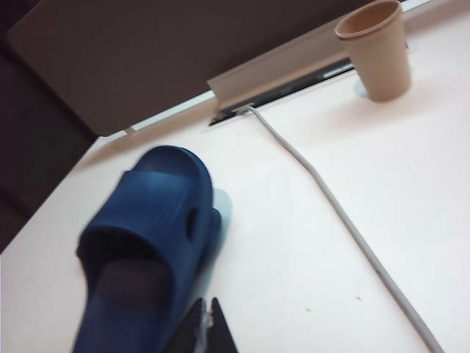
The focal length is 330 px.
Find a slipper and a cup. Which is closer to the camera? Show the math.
Slipper: pixel (133, 314), depth ≈ 31.4 cm
Cup: pixel (371, 32), depth ≈ 36.5 cm
Compare the depths: 31.4 < 36.5
Answer: slipper
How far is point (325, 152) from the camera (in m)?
0.42
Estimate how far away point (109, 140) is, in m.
1.00
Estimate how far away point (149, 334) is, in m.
0.30
